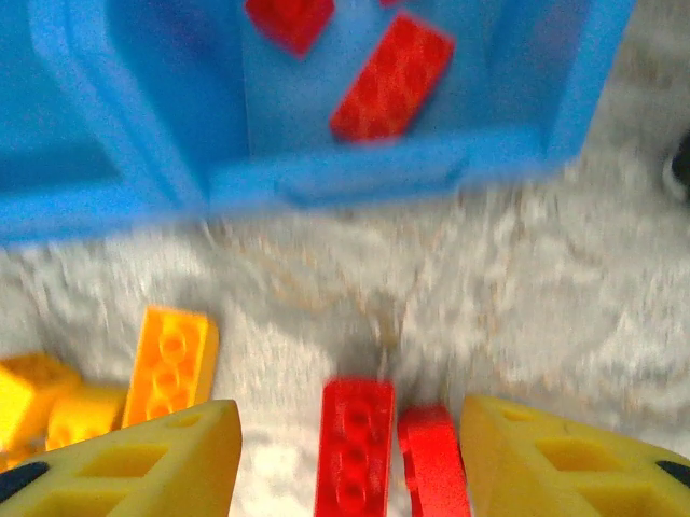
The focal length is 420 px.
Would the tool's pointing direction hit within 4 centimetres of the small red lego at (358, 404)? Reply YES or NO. NO
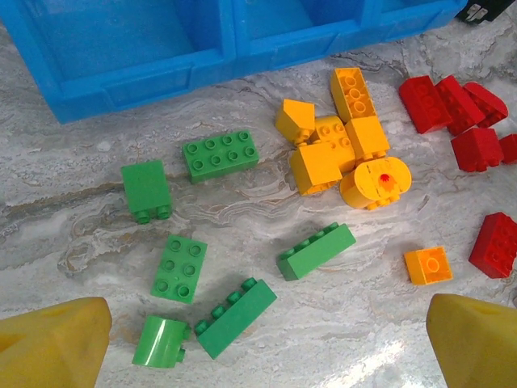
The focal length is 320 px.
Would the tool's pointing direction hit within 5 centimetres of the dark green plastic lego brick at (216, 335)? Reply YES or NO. NO
